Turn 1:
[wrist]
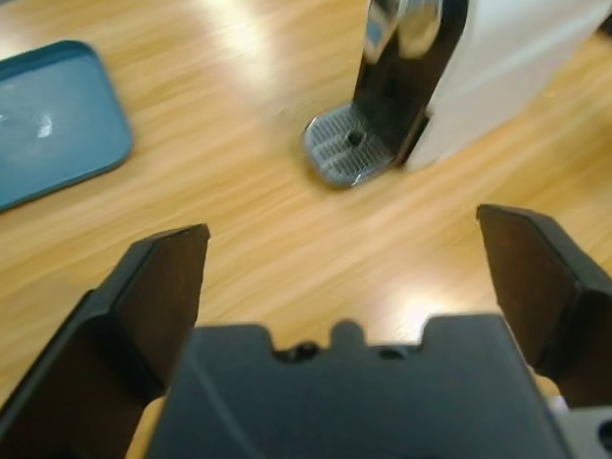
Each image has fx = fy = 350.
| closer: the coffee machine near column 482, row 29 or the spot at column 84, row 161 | The coffee machine near column 482, row 29. |
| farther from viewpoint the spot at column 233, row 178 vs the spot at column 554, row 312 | The spot at column 233, row 178. |
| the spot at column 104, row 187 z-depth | 36.4 centimetres. |
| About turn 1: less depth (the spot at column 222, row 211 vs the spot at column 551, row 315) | The spot at column 551, row 315. |
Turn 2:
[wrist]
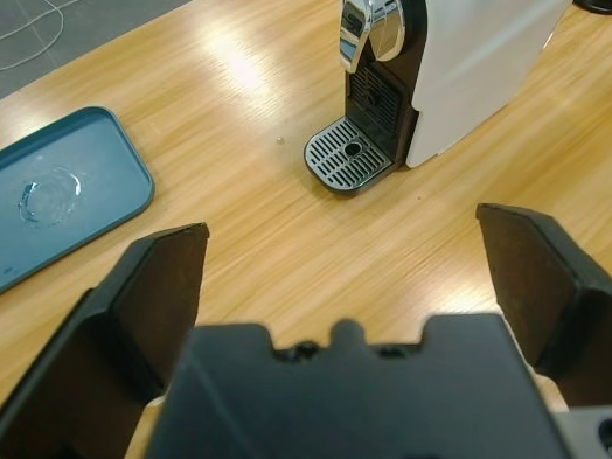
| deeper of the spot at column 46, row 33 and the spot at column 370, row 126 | The spot at column 46, row 33. |
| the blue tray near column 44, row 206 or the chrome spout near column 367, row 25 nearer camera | The chrome spout. |
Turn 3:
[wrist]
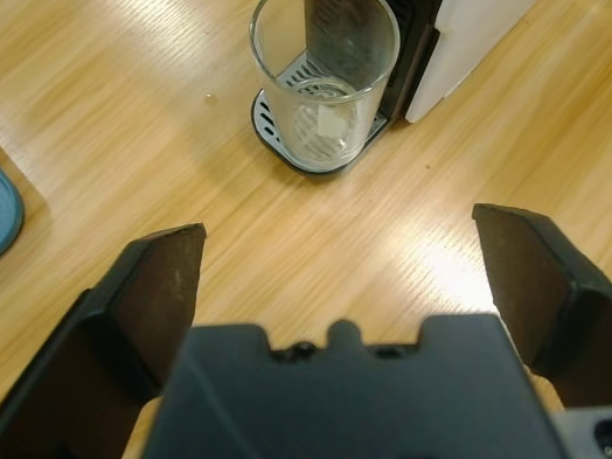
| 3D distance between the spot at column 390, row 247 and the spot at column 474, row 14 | 15.0 centimetres. |
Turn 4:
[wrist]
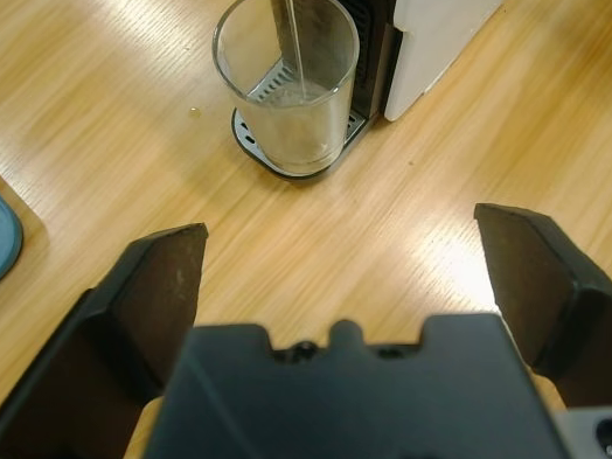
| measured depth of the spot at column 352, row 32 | 17.6 centimetres. |
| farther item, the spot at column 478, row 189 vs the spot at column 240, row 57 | The spot at column 478, row 189. |
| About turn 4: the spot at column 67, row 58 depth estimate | 31.6 centimetres. |
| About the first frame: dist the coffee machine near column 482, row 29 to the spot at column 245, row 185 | 24.8 centimetres. |
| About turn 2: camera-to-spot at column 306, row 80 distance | 46.7 centimetres. |
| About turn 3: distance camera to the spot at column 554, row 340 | 7.5 centimetres. |
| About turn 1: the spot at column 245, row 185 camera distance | 37.4 centimetres. |
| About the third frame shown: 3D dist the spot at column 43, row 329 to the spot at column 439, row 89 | 32.3 centimetres. |
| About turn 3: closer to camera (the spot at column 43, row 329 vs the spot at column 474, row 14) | The spot at column 474, row 14. |
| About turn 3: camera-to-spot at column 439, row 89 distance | 25.2 centimetres. |
